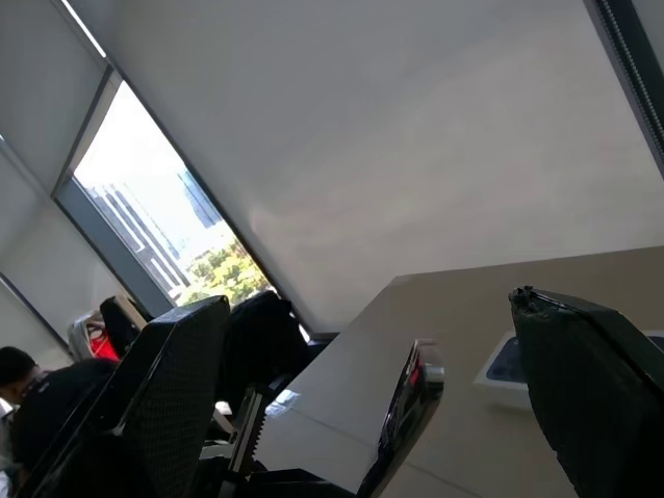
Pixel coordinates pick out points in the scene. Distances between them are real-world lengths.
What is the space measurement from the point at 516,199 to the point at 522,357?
0.82m

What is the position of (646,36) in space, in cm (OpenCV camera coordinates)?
(43.1, -29.1, 56.4)

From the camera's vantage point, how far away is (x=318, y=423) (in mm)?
629

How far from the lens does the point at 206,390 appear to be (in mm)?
86

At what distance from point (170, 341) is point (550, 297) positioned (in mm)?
78

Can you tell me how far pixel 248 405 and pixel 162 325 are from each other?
5.91 inches

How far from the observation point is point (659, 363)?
0.07 metres

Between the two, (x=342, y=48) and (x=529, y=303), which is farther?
(x=342, y=48)

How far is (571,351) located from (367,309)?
82.4 cm

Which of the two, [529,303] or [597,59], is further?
[597,59]

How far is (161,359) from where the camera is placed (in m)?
0.07

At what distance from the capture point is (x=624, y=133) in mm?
657

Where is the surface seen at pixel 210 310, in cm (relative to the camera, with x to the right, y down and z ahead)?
(-2.8, 1.4, 9.3)

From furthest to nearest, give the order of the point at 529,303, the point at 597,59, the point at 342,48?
1. the point at 342,48
2. the point at 597,59
3. the point at 529,303

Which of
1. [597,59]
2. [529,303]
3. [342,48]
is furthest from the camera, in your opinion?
[342,48]

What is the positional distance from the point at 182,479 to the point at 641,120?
0.77 m

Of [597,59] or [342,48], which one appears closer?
[597,59]

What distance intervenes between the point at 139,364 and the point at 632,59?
743mm

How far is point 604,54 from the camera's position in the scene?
0.62m

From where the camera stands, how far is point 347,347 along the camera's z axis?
81.0 cm

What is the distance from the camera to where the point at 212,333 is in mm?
92

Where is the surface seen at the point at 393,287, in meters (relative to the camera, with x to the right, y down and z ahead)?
(0.134, 0.085, 0.900)

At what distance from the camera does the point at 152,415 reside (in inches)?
2.53
